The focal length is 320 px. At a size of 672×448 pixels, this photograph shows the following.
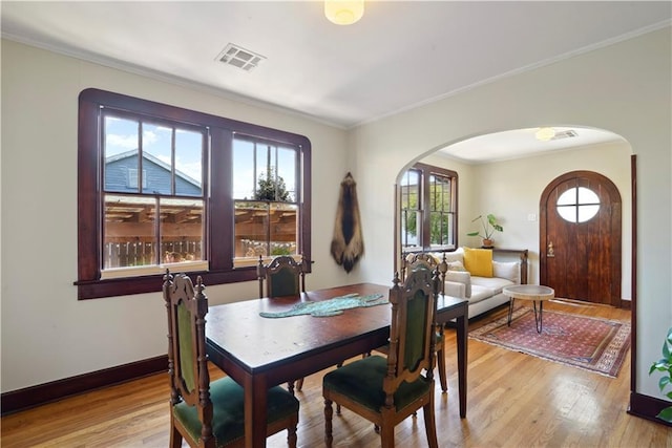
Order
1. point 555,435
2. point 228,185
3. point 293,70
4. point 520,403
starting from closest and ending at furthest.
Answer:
point 555,435
point 520,403
point 293,70
point 228,185

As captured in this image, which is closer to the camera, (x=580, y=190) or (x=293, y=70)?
(x=293, y=70)

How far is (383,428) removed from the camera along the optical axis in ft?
5.23

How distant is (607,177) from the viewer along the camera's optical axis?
207 inches

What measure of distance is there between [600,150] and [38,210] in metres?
7.30

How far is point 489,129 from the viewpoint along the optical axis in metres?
3.09

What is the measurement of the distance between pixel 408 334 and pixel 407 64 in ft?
7.27

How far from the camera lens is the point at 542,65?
8.91 feet

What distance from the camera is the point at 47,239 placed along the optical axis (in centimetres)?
247

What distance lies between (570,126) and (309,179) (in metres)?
2.69

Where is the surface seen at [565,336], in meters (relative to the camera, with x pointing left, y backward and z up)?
(-2.74, -3.85, -1.34)

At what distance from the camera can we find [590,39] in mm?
2371

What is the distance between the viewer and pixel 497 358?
3.24 m

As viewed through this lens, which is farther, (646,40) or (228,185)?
(228,185)

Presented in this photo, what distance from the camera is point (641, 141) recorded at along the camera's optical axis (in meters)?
2.28

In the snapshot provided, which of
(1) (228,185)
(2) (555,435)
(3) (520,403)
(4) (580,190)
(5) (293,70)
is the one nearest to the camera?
(2) (555,435)

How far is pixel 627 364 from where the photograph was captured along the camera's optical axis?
301 centimetres

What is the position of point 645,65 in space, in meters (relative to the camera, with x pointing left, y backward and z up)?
(-2.17, -2.26, 1.11)

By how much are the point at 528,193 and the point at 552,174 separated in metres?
0.50

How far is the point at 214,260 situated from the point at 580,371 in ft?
11.9

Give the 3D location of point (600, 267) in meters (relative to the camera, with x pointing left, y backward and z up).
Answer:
(-4.35, -5.31, -0.71)

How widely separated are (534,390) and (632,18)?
278 centimetres

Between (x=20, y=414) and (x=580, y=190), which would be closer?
(x=20, y=414)
